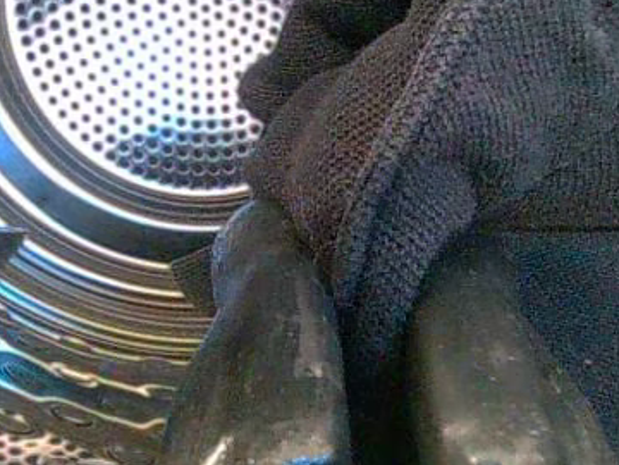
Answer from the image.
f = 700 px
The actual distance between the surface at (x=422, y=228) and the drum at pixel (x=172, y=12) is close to 56.1 centimetres.
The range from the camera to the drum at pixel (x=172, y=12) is 58.1 centimetres.
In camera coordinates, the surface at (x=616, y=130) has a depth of 8.5 centimetres.
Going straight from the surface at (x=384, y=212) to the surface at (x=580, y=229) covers 3.9 centimetres.
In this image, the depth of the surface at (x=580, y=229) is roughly 9.4 centimetres.
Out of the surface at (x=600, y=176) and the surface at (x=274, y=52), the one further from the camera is the surface at (x=274, y=52).
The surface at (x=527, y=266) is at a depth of 9.4 centimetres.
